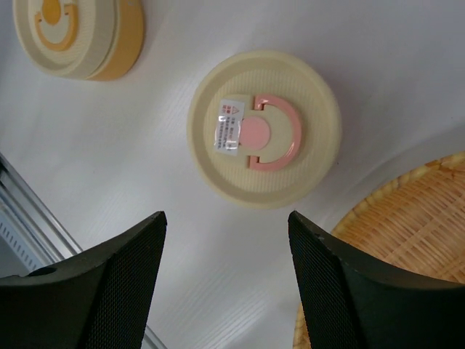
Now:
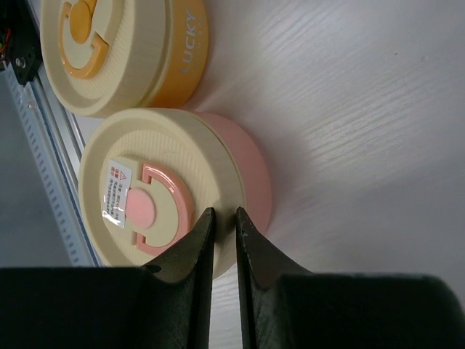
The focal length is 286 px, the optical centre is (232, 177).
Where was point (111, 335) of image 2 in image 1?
on the gripper
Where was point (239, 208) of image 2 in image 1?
moved
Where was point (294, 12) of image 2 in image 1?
[155, 90]
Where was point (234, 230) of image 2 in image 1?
moved
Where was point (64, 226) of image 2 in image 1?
hidden
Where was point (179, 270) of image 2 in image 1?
on the gripper
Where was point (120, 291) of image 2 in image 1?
on the gripper
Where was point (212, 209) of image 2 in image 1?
moved
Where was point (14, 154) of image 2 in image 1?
out of view
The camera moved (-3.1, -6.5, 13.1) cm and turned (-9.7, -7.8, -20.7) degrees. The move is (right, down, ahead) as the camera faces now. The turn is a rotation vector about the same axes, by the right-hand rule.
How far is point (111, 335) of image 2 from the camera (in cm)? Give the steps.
Same point in image 1: it moves with the camera, so can't triangulate
Depth by eye ~ 3.0 cm
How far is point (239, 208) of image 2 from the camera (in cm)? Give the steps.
Same point in image 1: it moved, so can't triangulate
Depth by eye ~ 14.5 cm
